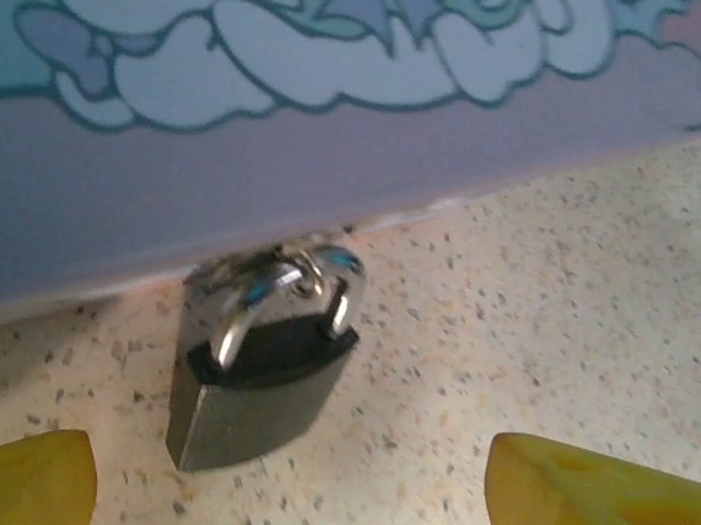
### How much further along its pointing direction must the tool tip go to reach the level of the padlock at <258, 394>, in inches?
0.3

